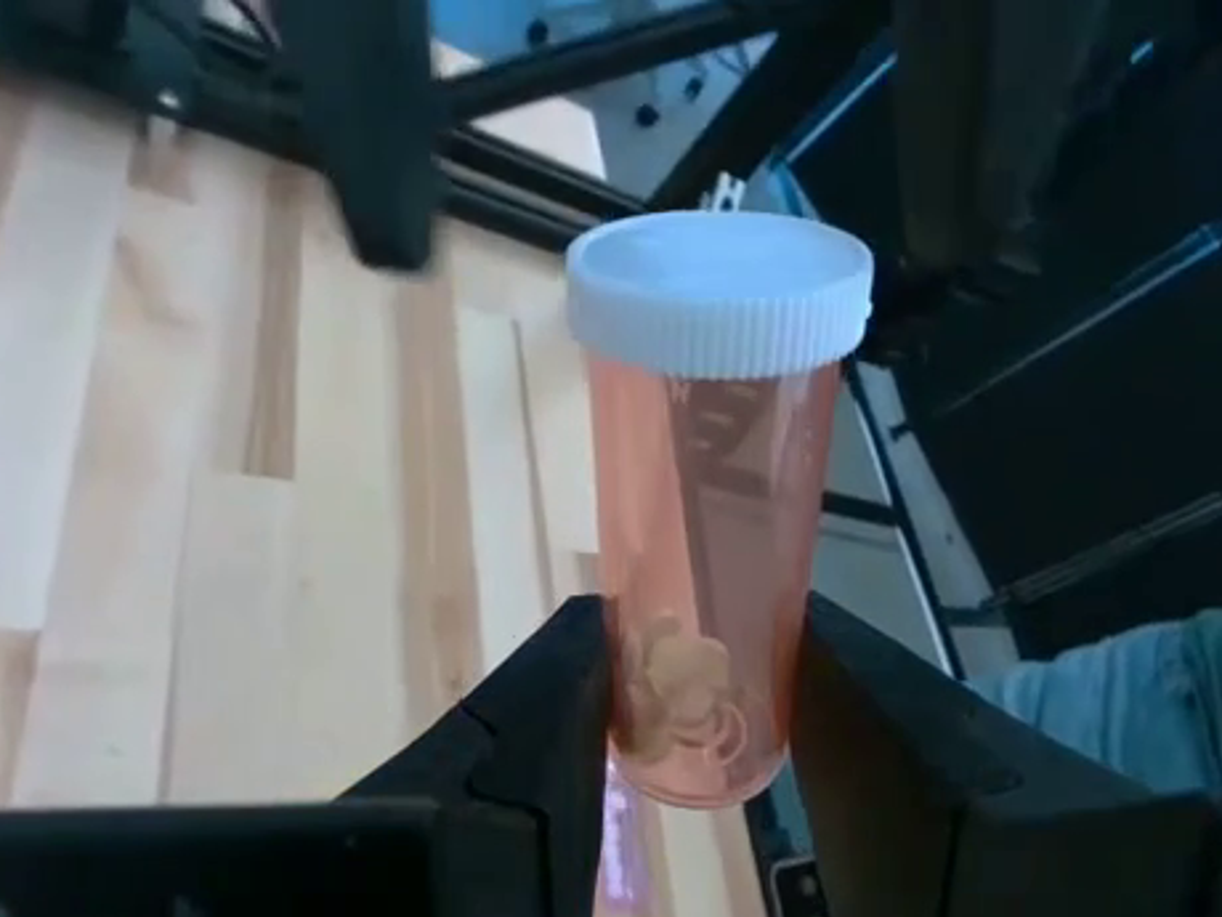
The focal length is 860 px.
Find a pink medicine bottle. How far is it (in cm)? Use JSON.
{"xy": [721, 296], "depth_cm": 6.9}
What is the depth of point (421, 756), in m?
0.07
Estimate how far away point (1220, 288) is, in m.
1.92
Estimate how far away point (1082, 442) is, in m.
2.12
